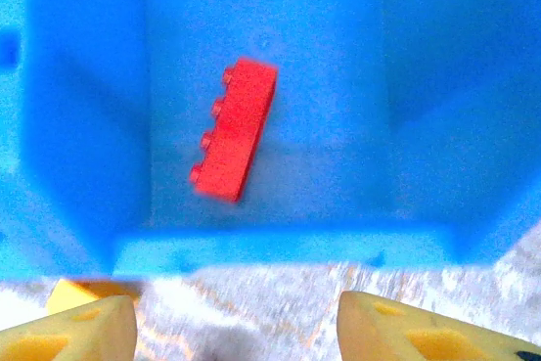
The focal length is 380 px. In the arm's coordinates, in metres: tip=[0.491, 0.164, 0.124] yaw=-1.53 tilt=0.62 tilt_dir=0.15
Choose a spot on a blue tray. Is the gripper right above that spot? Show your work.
Blue tray: pixel (260, 249)
Where the gripper would land: (251, 271)
Offset right in the image ~ 0.006 m
Offset up in the image ~ 0.013 m
Image right, in the arm's axes = (cos(yaw), sin(yaw)) = (cos(-1.53), sin(-1.53)) = (0.041, -0.999)
Image up, in the arm's axes = (-sin(yaw), cos(yaw)) = (0.999, 0.041)
Move = offset right * image right + offset up * image up = 0.006 * (0.041, -0.999) + 0.013 * (0.999, 0.041) = (0.013, -0.005) m
Goal = tip + move = (0.491, 0.164) + (0.013, -0.005) = (0.504, 0.159) m
Length of the move = sqrt(0.013**2 + (-0.005)**2) = 0.014 m
Lined up (within 0.02 m)? 0.014 < 0.02, so yes
